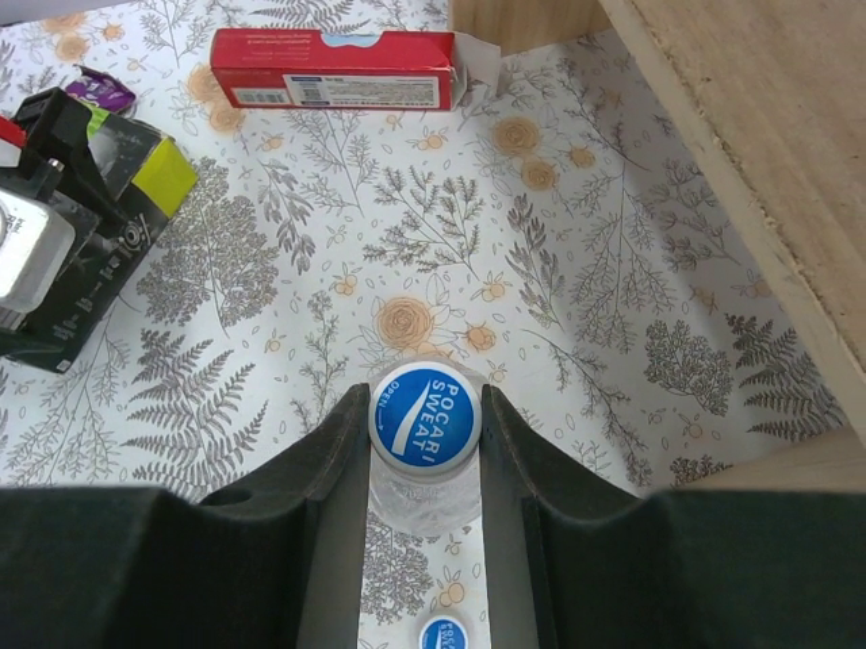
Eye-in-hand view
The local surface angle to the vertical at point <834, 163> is 90 deg.
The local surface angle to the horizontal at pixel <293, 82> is 89 deg.
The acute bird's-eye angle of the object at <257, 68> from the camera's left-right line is 3 deg.
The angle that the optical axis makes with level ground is 70 deg.
